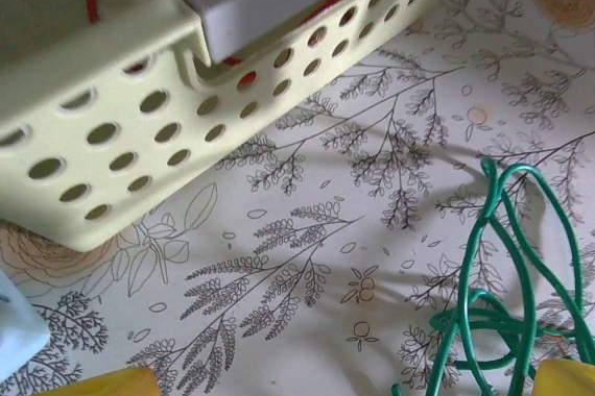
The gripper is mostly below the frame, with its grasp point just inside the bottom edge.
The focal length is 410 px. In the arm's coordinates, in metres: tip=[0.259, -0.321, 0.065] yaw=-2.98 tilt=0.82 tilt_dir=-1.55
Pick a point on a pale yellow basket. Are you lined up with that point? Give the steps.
Pale yellow basket: pixel (102, 139)
Going straight down, the gripper lands at: (325, 386)
Offset right in the image ≈ -0.061 m
Offset up in the image ≈ 0.057 m
Image right, in the arm's axes = (cos(yaw), sin(yaw)) = (cos(-2.98), sin(-2.98)) = (-0.987, -0.161)
Image up, in the arm's axes = (-sin(yaw), cos(yaw)) = (0.161, -0.987)
Move = offset right · image right + offset up · image up = -0.061 · (-0.987, -0.161) + 0.057 · (0.161, -0.987) = (0.069, -0.046) m
Goal = tip + move = (0.259, -0.321) + (0.069, -0.046) = (0.328, -0.367) m
Length of the move = √(0.069² + (-0.046)²) = 0.083 m
Lined up (within 0.02 m)? 0.083 ≥ 0.02, so no
